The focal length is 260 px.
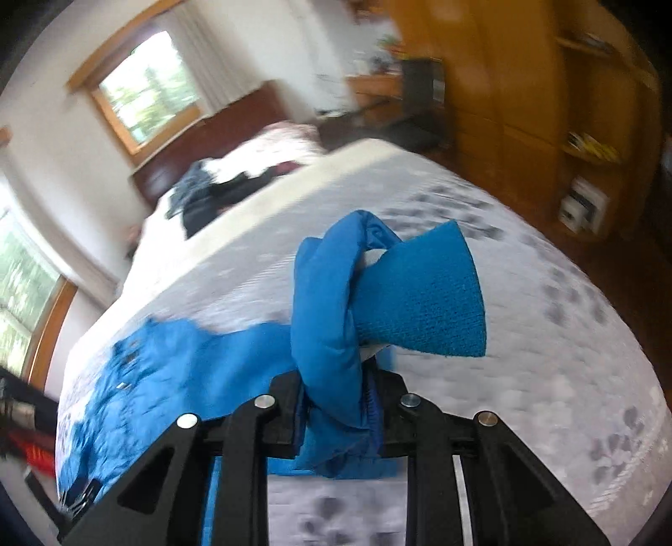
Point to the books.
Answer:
(581, 206)

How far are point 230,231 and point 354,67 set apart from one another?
2743mm

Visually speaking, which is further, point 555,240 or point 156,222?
point 156,222

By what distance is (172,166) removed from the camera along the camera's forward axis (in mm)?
2095

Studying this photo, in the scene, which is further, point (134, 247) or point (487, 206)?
point (134, 247)

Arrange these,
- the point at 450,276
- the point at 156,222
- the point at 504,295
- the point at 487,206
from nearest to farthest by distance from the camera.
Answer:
the point at 450,276
the point at 504,295
the point at 487,206
the point at 156,222

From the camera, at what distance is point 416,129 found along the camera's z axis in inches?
48.76

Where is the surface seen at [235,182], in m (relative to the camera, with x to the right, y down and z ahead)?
(-0.376, -0.393, 0.862)

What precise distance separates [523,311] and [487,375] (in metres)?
0.08

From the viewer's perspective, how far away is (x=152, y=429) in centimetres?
27.1

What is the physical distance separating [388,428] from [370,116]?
6.605ft

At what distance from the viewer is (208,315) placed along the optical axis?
389 millimetres

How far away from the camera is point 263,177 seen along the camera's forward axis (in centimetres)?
100.4

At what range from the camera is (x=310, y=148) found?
5.430 feet

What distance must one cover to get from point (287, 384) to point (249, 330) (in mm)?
200

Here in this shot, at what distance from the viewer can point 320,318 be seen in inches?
3.37

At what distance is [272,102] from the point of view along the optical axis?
2.05m

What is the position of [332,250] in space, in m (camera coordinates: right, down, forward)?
(-0.001, -0.014, 0.096)
